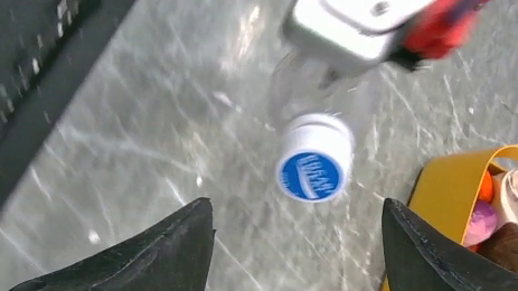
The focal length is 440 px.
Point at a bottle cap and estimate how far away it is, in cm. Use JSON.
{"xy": [317, 160], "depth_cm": 17.1}
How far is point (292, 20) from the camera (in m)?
0.17
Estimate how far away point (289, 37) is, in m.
0.18
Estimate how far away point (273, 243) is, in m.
0.48
